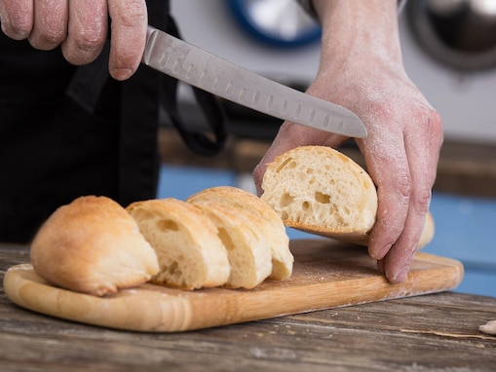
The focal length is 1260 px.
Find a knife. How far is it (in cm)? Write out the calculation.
Position in the image: (246, 87)
Endpoints: (146, 46), (364, 133)
Apparent span = √((364 - 146)² + (133 - 46)²) = 235 px
Real span ≈ 19.1 cm
Distance = focal length × real span / apparent span = 1260 × 19.1 / 235 = 102.4 cm
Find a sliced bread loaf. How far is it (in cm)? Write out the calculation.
Position in the image: (93, 248)
Endpoints: (34, 239), (156, 259)
Apparent span = √((156 - 34)² + (259 - 239)²) = 124 px
Real span ≈ 8.7 cm
Distance = focal length × real span / apparent span = 1260 × 8.7 / 124 = 88.4 cm
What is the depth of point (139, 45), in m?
0.97
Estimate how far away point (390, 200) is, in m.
1.07
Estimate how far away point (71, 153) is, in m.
1.33
